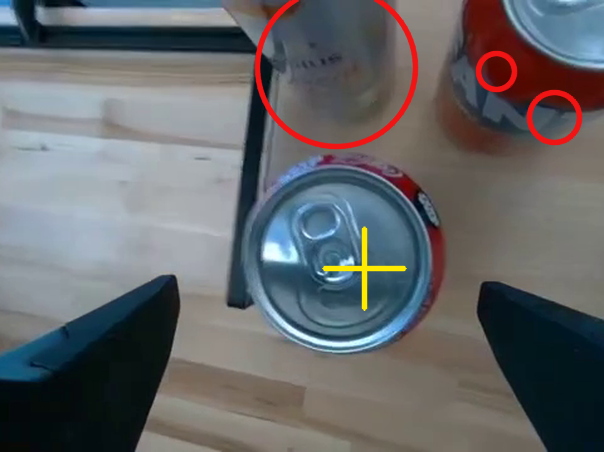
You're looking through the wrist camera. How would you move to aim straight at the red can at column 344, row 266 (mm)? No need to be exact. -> Right by 2 mm, up by 4 mm.
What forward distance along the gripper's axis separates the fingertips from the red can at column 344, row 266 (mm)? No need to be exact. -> About 10 mm.
